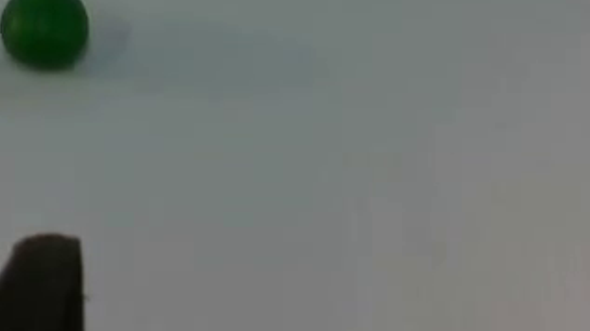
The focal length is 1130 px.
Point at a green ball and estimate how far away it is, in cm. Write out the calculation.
Pixel: (45, 19)
Endpoints: (0, 26), (88, 26)
Span in the image = 88 - 0 = 88 px
Actual span ≈ 4.3 cm
Depth = focal length * actual span / span in the image = 1130 * 4.3 / 88 = 55.2 cm
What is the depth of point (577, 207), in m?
0.521
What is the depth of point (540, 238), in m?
0.511
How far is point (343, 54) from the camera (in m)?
0.581
